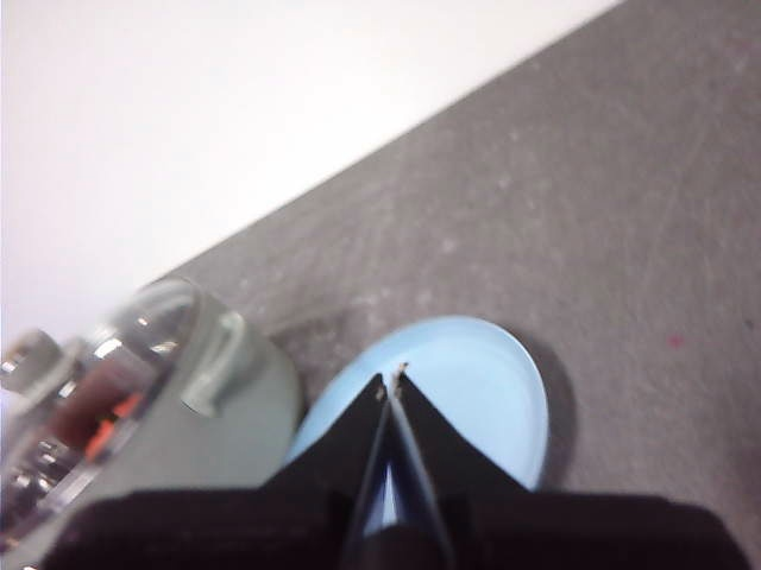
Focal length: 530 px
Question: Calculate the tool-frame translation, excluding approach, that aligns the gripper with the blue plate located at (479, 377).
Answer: right 6.2 cm and down 12.0 cm

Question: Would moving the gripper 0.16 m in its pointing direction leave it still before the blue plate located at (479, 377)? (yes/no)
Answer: yes

